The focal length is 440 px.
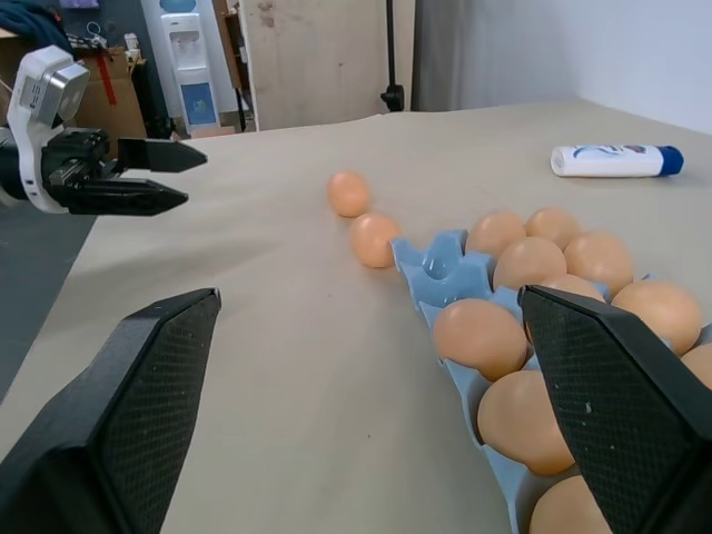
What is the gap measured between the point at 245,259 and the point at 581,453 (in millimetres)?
313

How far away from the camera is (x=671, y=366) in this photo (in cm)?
6.6

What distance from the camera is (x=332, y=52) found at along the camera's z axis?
43.07 inches

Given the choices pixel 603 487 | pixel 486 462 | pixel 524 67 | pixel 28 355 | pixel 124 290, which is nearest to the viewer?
pixel 603 487

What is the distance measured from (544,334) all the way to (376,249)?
0.783 ft

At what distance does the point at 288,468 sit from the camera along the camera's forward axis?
200 mm

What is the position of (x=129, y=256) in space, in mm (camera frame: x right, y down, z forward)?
(-187, -6, 371)

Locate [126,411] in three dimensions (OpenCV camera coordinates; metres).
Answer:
(-0.031, 0.021, 0.061)

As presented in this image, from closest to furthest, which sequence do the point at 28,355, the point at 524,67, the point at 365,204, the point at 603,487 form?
the point at 603,487
the point at 28,355
the point at 365,204
the point at 524,67

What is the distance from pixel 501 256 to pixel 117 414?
25.7 centimetres

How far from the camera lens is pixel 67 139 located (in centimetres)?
32.2

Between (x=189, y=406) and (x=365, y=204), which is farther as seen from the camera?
(x=365, y=204)

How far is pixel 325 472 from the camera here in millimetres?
198

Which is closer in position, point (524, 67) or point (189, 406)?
point (189, 406)

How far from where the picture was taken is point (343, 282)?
0.330 meters

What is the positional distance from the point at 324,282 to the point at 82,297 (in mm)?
178

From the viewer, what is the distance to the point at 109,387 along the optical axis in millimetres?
62

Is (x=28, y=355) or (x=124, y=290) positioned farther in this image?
(x=124, y=290)

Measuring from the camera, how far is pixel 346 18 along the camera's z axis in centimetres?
105.6

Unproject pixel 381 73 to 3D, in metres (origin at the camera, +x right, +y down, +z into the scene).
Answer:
(0.082, -0.498, 1.149)

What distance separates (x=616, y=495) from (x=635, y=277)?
307mm

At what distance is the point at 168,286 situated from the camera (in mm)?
331

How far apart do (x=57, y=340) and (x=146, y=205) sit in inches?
4.40
